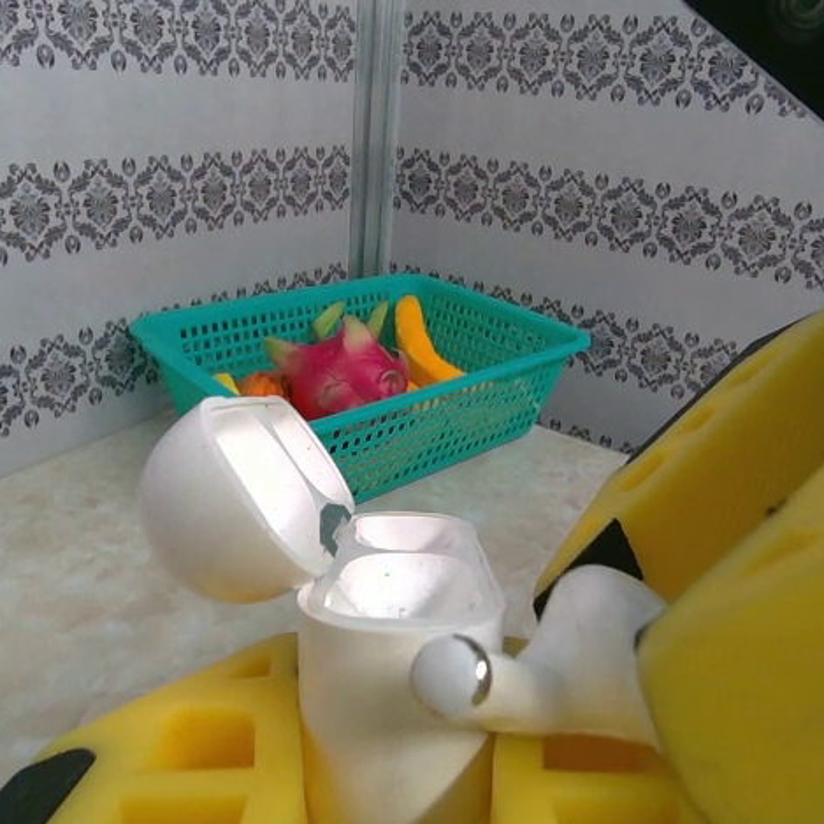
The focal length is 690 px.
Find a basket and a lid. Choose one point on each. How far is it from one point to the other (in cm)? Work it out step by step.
Basket: at (498, 368), depth: about 55.7 cm
Lid: at (248, 501), depth: about 6.1 cm
Gap across the image: about 11.1 cm
Depth gap = 55.7 - 6.1 = 49.6 cm
Straight-line distance = sqrt(gap across the image^2 + depth gap^2) = sqrt(11.1^2 + 49.6^2) = 50.8 cm
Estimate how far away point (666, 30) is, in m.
0.590
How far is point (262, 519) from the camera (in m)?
0.061
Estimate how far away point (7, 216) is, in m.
0.502
